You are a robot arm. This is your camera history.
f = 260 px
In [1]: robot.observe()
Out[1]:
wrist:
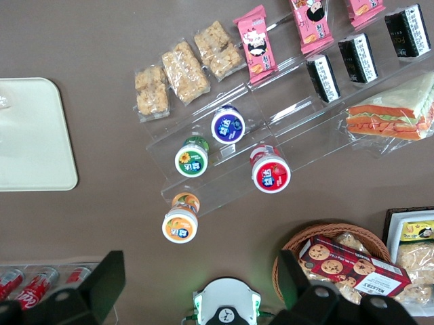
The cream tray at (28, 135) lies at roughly 60.4 cm from the camera.
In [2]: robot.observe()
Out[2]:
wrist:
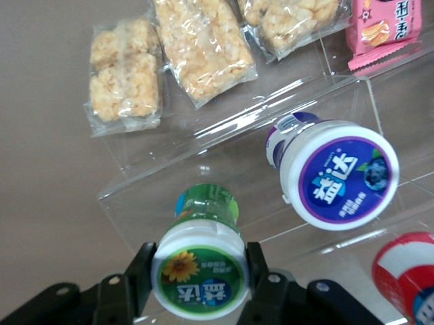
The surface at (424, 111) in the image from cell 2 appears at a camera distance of 28.3 cm.
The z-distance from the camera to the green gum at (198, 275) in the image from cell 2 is 13.4 cm.
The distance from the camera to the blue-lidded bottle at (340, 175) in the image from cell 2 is 12.5 cm.
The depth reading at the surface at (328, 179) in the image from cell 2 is 12.5 cm.
